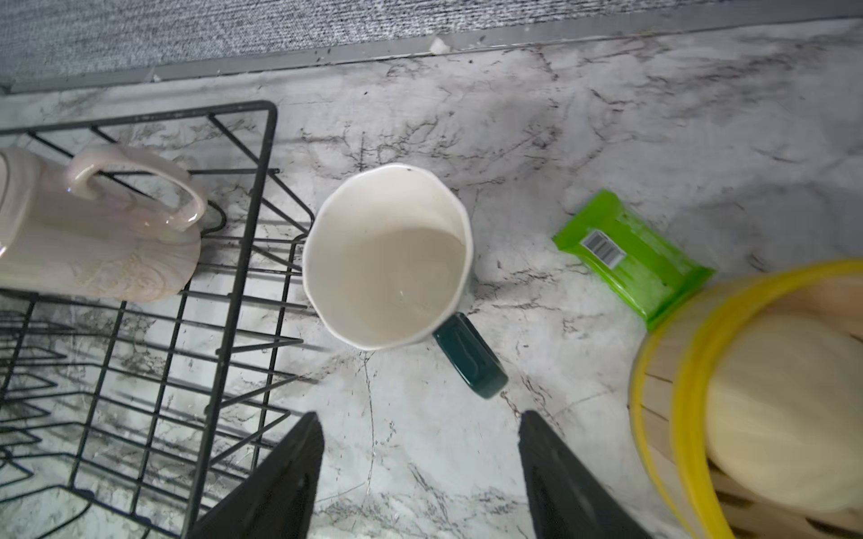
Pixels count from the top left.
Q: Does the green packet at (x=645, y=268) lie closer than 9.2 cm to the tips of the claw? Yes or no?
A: no
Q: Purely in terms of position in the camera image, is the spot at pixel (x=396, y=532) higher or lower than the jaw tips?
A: lower
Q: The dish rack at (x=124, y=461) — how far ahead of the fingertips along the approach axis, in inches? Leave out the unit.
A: 4.5
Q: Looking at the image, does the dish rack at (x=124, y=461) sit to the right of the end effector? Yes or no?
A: no
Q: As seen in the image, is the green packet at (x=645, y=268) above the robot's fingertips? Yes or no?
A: yes
